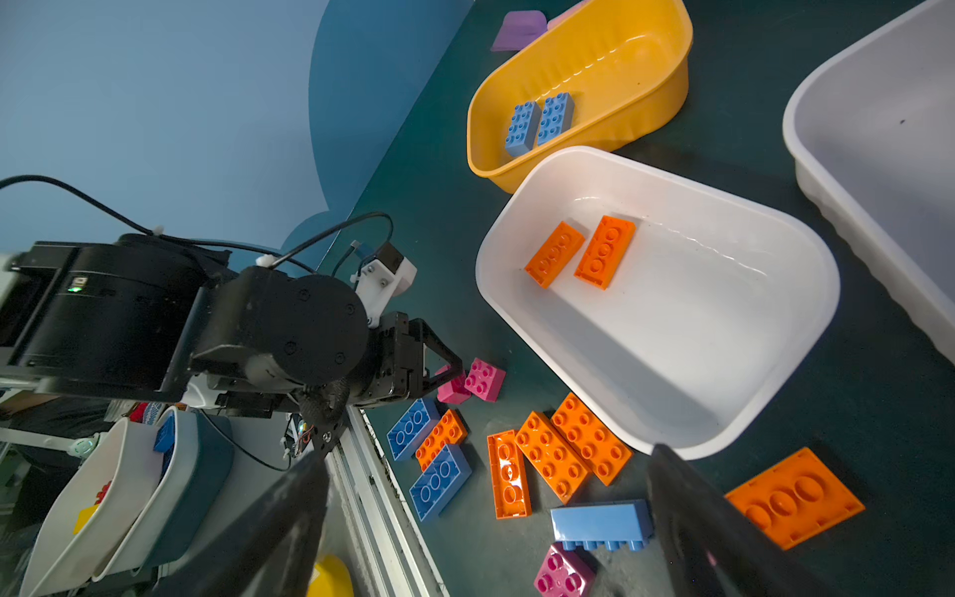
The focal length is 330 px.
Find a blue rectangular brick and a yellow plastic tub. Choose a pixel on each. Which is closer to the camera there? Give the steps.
Blue rectangular brick: at (439, 481), depth ≈ 33.3 cm
Yellow plastic tub: at (612, 56), depth ≈ 41.0 cm
Depths: 33.3 < 41.0
Closer to the camera: blue rectangular brick
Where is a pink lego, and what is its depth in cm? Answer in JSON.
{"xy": [565, 577], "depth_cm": 24.4}
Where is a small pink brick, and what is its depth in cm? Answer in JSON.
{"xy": [455, 396], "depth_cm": 35.9}
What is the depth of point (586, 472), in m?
0.260
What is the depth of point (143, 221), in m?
0.573
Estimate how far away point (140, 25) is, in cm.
47.9
